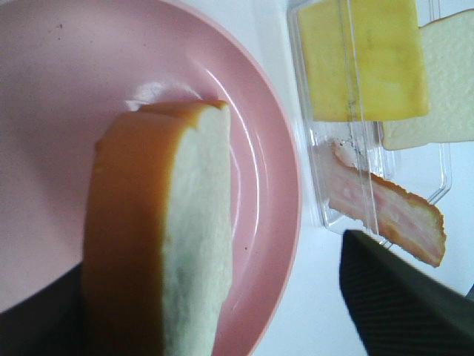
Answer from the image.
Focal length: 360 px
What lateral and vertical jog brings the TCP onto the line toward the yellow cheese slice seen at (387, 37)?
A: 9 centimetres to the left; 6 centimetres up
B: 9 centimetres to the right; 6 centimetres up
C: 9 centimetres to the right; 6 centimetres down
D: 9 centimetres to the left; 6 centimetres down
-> B
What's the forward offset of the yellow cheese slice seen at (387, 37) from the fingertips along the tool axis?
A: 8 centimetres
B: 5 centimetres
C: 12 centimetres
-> C
